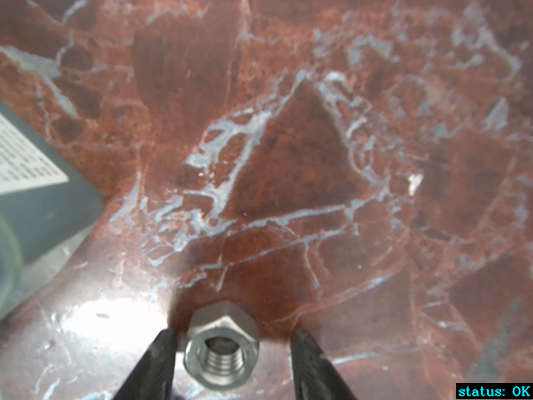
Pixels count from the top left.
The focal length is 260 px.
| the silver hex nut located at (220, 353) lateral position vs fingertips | 0.2 cm left. |
